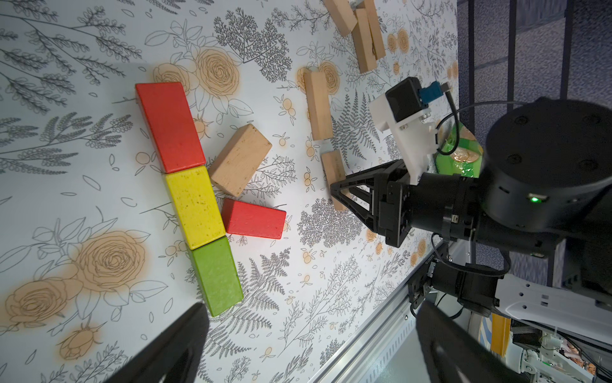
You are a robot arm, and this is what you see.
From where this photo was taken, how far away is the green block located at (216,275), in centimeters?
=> 18.6
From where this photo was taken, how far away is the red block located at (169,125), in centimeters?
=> 15.8
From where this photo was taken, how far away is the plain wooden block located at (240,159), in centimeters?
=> 19.2
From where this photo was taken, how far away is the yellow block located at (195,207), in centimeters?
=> 17.2
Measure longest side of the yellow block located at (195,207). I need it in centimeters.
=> 5.8
